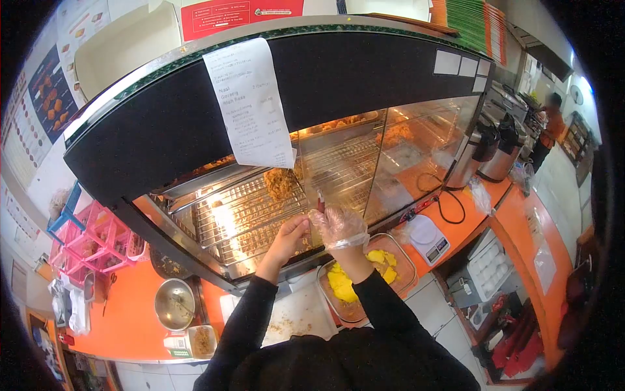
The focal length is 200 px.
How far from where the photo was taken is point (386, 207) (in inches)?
24.66

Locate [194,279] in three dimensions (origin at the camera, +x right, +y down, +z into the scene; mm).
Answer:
(-414, 332, 656)

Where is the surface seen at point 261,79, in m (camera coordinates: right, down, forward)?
(-0.032, -0.097, 0.147)

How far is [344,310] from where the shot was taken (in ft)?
1.780

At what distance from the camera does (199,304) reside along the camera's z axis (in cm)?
57.7

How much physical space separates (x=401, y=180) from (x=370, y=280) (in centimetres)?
50.9

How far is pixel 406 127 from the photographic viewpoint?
549 millimetres

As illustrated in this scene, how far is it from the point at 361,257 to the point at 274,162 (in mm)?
253

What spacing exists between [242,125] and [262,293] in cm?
34.7

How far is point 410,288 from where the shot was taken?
55.1 cm

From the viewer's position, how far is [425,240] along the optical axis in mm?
630

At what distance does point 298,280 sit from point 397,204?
41.7 cm

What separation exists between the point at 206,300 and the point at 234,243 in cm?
25.9

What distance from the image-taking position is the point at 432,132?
0.613 metres

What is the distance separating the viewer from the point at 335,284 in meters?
0.573

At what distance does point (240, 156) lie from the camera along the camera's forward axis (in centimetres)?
17.8

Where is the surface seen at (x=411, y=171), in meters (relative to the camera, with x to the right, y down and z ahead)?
(0.452, -0.094, 0.720)
